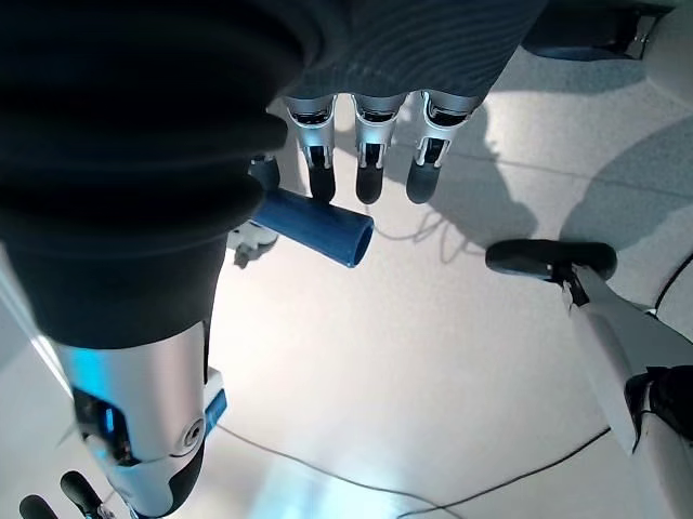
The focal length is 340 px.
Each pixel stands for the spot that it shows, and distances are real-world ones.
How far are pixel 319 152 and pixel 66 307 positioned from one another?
131mm

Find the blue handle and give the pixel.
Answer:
(313,226)

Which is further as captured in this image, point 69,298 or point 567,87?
point 567,87

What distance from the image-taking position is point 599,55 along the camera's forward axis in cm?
40.7

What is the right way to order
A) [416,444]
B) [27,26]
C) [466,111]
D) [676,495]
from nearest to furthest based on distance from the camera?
[27,26] → [466,111] → [676,495] → [416,444]

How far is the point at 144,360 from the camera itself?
73 mm

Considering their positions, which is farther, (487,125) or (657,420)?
(487,125)

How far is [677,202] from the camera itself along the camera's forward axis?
19.58 inches

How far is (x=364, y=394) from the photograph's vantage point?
945mm

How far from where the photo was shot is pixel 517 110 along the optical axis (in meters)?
0.497

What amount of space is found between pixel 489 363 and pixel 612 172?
0.434 meters

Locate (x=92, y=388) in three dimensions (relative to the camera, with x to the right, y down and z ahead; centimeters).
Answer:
(-5.1, 2.4, 7.3)

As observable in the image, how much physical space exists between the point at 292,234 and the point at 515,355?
0.708 m

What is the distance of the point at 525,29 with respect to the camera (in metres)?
0.083

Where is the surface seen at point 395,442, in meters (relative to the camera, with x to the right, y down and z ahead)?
(0.198, 0.498, 1.023)

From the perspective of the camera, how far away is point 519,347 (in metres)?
0.712

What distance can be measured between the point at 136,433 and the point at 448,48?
0.385ft

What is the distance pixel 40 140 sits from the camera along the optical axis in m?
0.046
